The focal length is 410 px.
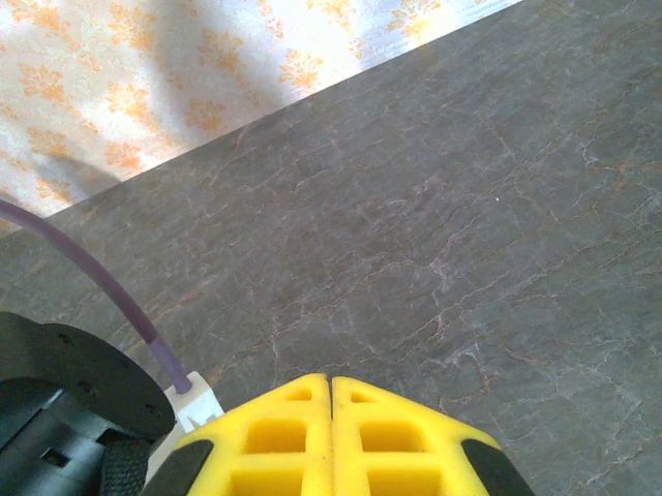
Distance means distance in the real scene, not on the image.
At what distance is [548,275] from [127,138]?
53.9 cm

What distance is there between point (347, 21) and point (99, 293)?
1.407 feet

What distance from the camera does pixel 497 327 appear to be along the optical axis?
10.61 inches

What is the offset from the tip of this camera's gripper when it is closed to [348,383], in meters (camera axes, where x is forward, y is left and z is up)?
(-0.007, -0.002, 0.006)

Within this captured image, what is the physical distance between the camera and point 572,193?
29.7 cm

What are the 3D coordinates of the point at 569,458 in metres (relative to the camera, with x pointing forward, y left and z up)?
(0.217, -0.127, -0.116)

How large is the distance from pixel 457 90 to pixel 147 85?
36.7 cm

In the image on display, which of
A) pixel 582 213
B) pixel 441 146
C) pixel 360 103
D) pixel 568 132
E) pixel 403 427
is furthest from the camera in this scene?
pixel 360 103

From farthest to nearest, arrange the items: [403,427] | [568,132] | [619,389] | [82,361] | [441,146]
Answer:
[441,146] → [568,132] → [619,389] → [82,361] → [403,427]

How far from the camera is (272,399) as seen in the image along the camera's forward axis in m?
0.078

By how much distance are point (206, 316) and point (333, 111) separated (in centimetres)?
27.3

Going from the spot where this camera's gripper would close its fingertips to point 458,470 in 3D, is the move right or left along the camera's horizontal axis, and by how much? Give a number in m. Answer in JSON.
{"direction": "right", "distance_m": 0.017}

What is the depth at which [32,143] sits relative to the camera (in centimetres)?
54.6

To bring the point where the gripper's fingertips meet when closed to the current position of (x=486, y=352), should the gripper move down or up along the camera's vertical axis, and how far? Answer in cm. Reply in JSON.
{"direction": "down", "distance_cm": 3.6}

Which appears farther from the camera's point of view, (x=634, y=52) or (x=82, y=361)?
(x=634, y=52)

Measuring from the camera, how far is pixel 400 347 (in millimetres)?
290

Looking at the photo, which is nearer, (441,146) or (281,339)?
(281,339)

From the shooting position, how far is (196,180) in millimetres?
524

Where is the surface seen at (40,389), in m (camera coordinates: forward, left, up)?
(0.110, 0.081, -0.040)

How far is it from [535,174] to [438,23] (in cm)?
24.5

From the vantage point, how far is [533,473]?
220 millimetres

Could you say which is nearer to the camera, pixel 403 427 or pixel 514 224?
pixel 403 427

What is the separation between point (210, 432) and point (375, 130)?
0.396 meters

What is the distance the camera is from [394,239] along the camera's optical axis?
1.124ft

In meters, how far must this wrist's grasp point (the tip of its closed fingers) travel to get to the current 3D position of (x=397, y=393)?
0.197

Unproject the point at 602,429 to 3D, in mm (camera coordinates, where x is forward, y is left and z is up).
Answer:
(218, -145, -101)

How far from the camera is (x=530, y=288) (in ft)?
0.898
